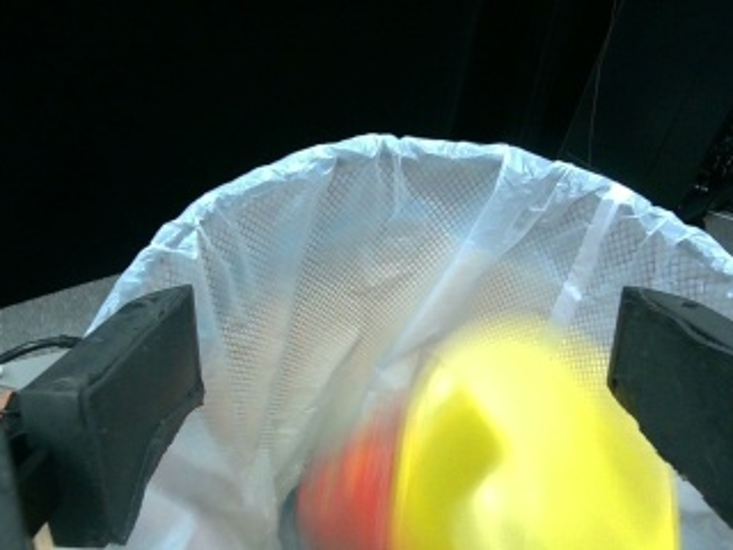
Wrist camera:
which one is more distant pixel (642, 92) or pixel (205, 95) pixel (642, 92)
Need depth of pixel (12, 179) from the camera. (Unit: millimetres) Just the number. 1028
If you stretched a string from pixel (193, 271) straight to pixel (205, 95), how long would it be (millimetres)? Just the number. 1029
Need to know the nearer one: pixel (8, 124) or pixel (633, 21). pixel (8, 124)
